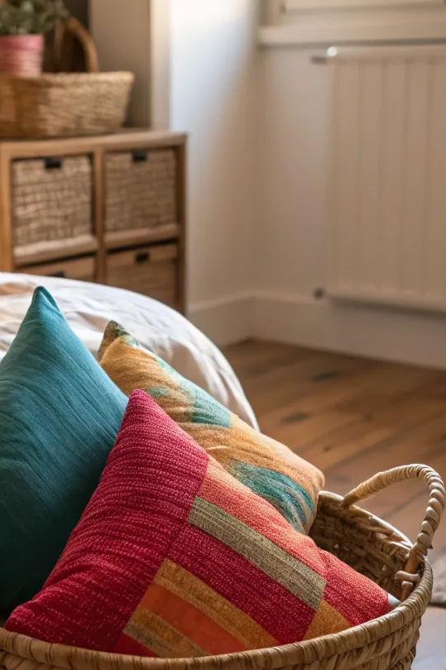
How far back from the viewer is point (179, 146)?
3.01 m

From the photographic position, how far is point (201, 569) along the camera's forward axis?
104cm

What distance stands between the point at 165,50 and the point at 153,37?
6cm

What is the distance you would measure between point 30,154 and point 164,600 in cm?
168

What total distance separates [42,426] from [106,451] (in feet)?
0.26

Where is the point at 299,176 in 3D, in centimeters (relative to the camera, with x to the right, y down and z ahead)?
(22, -46, 351)

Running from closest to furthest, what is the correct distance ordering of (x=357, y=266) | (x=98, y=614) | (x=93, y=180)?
(x=98, y=614), (x=93, y=180), (x=357, y=266)

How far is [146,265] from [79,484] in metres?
1.78

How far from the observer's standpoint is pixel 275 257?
3.61 meters

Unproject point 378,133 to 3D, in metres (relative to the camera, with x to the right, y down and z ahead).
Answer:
(0.42, -0.54, 3.25)

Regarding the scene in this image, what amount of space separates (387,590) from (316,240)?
7.27 ft

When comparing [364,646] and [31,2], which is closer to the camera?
[364,646]

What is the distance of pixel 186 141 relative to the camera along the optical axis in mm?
3026

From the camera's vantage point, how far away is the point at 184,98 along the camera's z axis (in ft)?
10.6

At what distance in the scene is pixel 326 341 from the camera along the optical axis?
3.53 m

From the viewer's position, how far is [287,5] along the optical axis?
3.46 metres

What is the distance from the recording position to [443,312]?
10.8 ft

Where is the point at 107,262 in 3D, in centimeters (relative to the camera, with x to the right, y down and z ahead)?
(-27, -17, 280)

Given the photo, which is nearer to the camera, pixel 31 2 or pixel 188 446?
pixel 188 446

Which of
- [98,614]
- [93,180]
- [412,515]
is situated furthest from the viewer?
[93,180]

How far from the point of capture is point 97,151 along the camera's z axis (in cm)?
272

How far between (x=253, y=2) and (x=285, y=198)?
0.57 m

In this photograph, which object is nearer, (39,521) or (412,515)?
(39,521)
